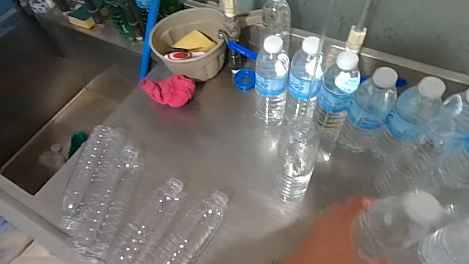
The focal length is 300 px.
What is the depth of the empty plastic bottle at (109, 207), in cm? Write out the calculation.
Edge pixels: (136, 147), (84, 256)
True size ≈ 23.0 cm
Apparent size = √((136 − 84)² + (256 − 147)²) = 121 px
Distance from the camera = focal length × true size / apparent size = 300 × 23.0 / 121 = 57.0 cm
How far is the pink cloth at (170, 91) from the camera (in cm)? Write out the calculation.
Edge pixels: (141, 88), (194, 82)
True size ≈ 12.5 cm
Apparent size = √((194 − 141)² + (88 − 82)²) = 53 px
Distance from the camera = focal length × true size / apparent size = 300 × 12.5 / 53 = 70.8 cm
